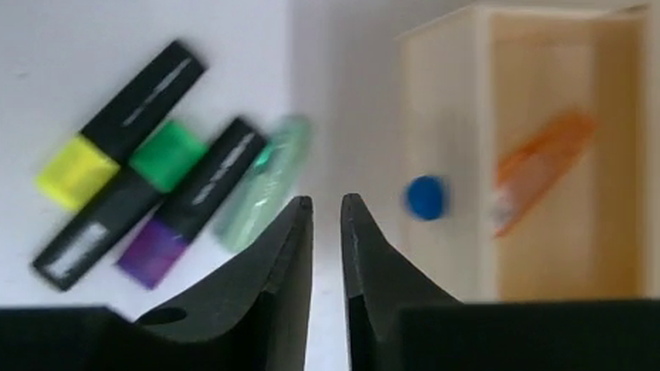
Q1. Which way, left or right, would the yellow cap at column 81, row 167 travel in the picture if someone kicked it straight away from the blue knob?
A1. Left.

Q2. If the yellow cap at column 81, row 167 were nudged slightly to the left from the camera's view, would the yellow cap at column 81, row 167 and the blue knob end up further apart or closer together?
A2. Further apart.

